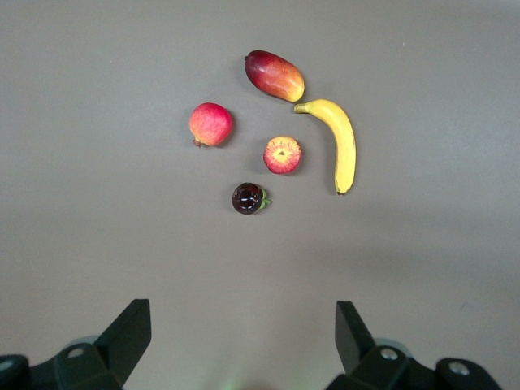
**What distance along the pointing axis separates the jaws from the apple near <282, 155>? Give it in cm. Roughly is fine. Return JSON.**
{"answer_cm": 41}

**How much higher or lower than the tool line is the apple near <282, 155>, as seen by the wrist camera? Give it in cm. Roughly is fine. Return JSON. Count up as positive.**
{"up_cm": 10}

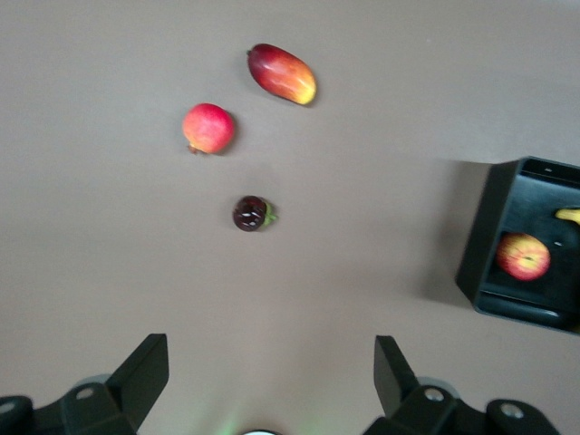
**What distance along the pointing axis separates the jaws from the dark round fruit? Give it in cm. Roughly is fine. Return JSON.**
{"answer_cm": 42}

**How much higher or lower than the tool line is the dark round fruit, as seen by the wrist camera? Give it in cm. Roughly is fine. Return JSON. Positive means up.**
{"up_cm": 4}

